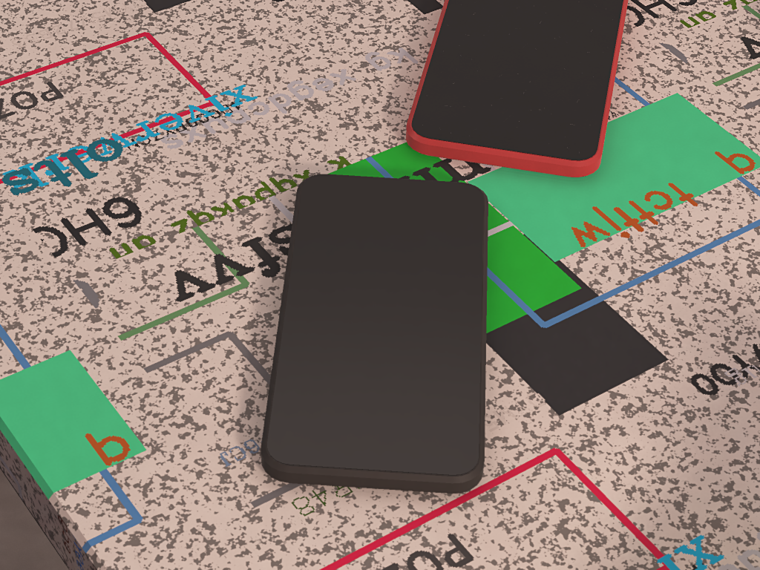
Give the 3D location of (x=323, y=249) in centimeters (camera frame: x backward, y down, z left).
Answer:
(-62.3, -1.3, 2.0)

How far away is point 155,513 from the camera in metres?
0.543

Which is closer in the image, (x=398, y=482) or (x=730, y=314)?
(x=398, y=482)

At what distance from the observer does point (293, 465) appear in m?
0.548

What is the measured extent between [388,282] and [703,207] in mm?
132

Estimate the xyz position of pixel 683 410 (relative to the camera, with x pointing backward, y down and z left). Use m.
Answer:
(-0.582, 0.042, -0.102)

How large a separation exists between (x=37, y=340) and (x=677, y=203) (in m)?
0.245

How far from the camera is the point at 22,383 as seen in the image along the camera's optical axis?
1.907 feet

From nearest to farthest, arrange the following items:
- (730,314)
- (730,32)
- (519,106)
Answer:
(730,314) < (519,106) < (730,32)

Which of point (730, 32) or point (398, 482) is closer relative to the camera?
point (398, 482)

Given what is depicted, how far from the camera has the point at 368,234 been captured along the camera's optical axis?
63.0cm

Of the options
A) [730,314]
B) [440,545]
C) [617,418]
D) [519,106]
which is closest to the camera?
[440,545]

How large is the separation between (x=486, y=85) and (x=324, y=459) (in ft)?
0.686

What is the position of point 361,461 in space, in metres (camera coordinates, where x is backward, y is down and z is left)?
(-0.550, 0.056, 0.006)

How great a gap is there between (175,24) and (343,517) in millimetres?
276

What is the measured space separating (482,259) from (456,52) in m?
0.126

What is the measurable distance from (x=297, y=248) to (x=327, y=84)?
0.110 metres

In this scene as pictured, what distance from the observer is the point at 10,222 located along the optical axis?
640 millimetres

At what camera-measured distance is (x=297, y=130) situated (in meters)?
0.686

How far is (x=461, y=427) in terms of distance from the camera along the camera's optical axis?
22.15 inches

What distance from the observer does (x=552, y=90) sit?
27.45 inches

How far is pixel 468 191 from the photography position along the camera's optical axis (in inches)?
25.57

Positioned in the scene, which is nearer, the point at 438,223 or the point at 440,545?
the point at 440,545
